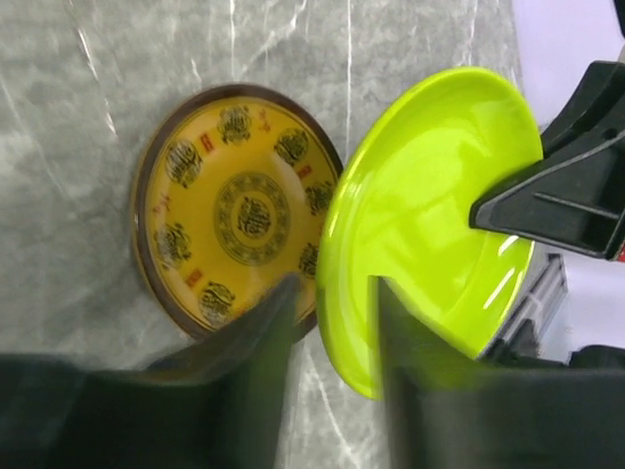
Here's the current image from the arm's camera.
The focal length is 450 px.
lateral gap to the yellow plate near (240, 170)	Left: 2.4 inches.
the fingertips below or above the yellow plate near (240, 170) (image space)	Below.
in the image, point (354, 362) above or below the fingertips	Below.
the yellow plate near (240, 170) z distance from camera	10.1 inches.
